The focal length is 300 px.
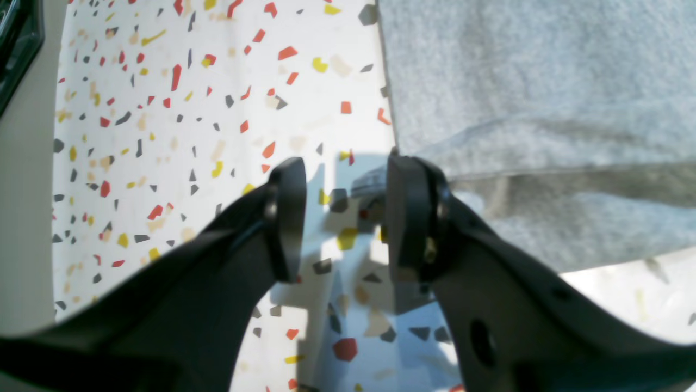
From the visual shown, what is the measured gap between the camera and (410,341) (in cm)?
15.2

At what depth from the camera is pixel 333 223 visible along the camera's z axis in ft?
0.57

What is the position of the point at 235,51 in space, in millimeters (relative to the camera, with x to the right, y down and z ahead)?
(-85, -107, 213)

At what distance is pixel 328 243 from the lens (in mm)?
173

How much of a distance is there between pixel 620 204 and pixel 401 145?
0.10 metres

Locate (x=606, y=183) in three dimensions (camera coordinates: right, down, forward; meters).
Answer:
(0.097, -0.006, 0.112)

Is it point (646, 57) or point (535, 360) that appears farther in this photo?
point (646, 57)

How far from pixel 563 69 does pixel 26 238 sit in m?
0.46

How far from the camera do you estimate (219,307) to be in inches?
2.80

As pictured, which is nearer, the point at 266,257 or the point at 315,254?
the point at 266,257

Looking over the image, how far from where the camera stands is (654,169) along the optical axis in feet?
0.35

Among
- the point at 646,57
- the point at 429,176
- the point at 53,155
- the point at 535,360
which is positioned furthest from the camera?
the point at 53,155

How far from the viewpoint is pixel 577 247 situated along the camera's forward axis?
11.6 centimetres

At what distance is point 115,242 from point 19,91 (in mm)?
258

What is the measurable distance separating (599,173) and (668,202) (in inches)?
1.07

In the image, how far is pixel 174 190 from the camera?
8.71 inches

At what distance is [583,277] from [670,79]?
9.1cm

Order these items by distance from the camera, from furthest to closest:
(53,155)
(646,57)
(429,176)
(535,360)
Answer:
(53,155) → (646,57) → (429,176) → (535,360)

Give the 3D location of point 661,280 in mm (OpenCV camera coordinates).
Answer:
(125, 33, 118)

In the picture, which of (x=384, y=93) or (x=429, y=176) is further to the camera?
(x=384, y=93)

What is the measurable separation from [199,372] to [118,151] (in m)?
0.26

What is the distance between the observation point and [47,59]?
0.31 m

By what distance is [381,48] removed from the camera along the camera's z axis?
173mm
